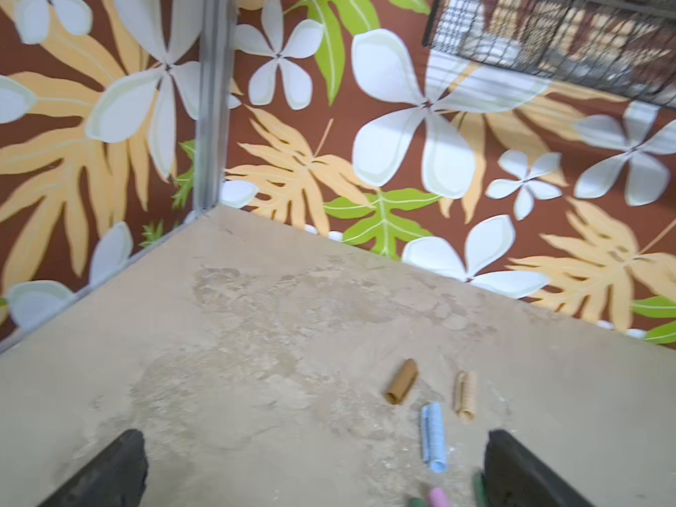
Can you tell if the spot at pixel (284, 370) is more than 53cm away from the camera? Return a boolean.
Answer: False
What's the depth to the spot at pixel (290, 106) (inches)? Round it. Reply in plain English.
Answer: The spot at pixel (290, 106) sits 21in from the camera.
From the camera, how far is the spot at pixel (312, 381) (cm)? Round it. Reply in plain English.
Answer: The camera sees the spot at pixel (312, 381) at a depth of 32cm.
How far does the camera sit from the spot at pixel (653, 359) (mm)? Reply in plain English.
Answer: The spot at pixel (653, 359) has a depth from the camera of 506mm.
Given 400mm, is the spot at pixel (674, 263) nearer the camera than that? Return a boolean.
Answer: False
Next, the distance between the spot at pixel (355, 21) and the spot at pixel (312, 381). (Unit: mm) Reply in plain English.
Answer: As the crow flies, the spot at pixel (355, 21) to the spot at pixel (312, 381) is 443mm.
